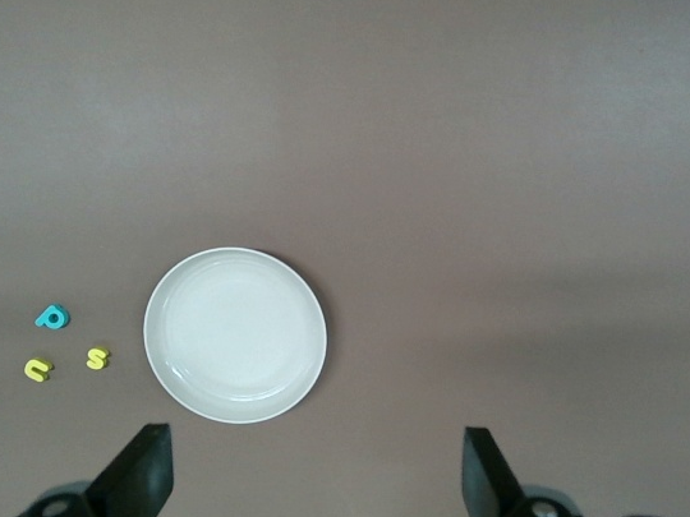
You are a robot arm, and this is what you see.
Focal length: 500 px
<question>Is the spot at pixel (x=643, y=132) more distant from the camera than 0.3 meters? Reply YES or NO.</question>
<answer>YES</answer>
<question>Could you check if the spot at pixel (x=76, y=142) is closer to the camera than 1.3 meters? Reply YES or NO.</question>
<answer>YES</answer>
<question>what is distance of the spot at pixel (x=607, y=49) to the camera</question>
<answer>0.495 meters</answer>
